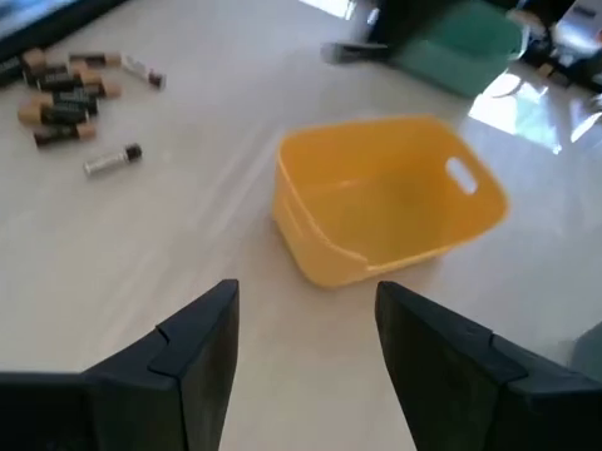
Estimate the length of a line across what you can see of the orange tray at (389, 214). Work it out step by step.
True span ≈ 15.5 cm
Edge pixels: (274, 222), (478, 160)
Apparent span = √((478 - 274)² + (222 - 160)²) = 213 px
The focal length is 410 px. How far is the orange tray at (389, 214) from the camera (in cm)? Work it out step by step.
Depth = focal length × true span / apparent span = 410 × 15.5 / 213 = 29.8 cm
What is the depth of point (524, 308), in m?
0.30
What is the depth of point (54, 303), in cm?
23.7
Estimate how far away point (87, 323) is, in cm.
23.5
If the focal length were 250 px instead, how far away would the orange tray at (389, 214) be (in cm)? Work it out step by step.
Depth = focal length × true span / apparent span = 250 × 15.5 / 213 = 18.2 cm
